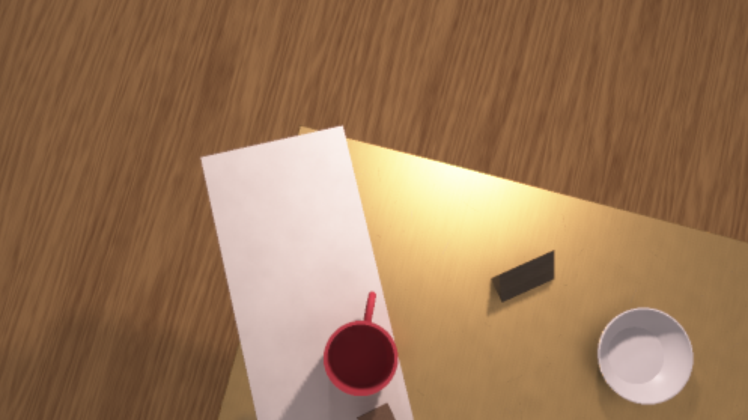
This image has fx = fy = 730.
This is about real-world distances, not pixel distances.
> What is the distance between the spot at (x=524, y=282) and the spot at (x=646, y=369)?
202 mm
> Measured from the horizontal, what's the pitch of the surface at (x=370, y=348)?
0 degrees
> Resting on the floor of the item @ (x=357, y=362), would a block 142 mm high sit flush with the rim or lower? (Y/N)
N
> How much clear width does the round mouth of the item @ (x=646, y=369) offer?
121 mm
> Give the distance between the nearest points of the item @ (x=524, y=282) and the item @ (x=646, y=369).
92 mm
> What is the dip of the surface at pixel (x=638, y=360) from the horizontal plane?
0 degrees
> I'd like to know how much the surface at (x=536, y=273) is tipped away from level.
56 degrees
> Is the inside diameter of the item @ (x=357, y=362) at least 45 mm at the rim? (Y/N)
Y
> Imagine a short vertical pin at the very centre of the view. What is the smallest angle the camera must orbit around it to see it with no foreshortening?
79 degrees
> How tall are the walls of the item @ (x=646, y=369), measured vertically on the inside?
33 mm
